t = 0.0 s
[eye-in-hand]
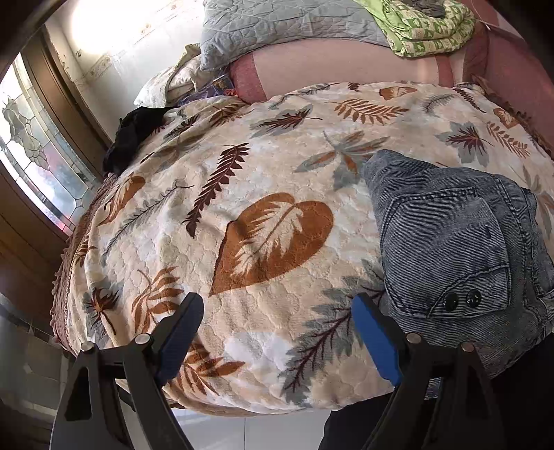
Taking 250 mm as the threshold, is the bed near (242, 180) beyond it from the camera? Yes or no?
Yes
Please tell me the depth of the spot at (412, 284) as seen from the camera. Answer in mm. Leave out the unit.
131
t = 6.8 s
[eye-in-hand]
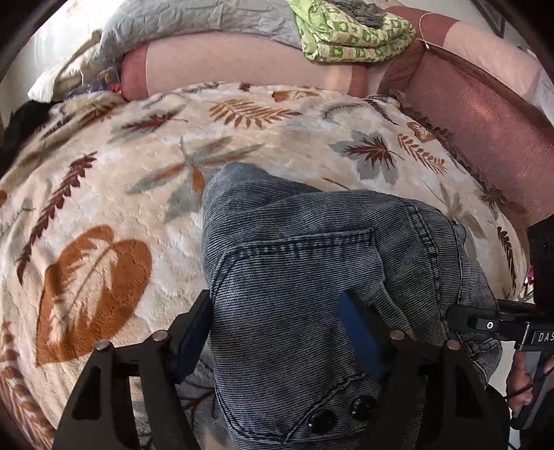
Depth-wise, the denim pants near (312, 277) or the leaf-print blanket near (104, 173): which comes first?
denim pants
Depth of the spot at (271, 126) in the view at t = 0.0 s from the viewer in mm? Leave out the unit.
400
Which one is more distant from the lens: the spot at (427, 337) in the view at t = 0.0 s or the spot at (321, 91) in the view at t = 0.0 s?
spot at (321, 91) in the view at t = 0.0 s
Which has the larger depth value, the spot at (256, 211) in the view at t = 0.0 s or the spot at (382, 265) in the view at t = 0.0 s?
spot at (256, 211) in the view at t = 0.0 s
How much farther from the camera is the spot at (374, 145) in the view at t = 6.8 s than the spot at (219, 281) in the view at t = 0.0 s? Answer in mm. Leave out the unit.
101
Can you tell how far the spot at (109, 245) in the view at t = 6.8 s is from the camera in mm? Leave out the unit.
140
